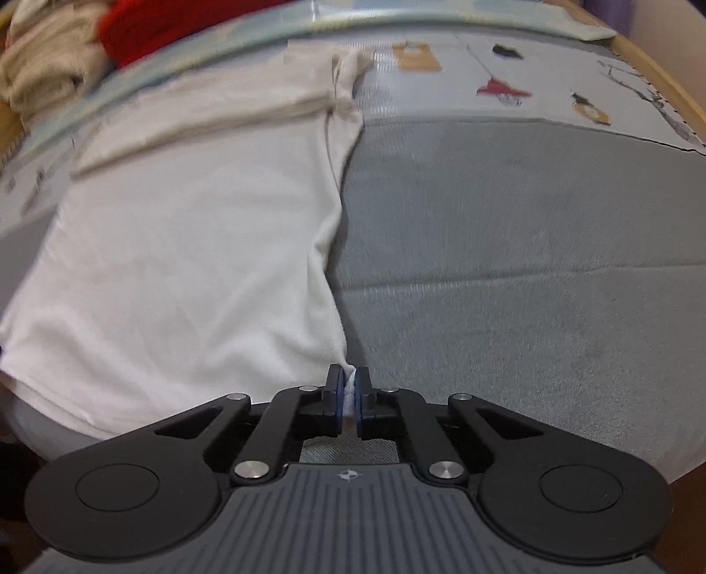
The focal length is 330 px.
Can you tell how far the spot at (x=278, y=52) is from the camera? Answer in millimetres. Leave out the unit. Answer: 461
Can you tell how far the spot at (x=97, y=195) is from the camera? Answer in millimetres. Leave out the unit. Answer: 334
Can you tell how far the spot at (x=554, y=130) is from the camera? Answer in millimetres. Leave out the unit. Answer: 288
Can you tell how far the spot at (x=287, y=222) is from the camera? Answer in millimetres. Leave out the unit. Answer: 255
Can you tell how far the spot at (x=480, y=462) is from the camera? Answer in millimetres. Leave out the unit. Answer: 64
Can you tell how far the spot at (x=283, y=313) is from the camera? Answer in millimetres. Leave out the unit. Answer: 221
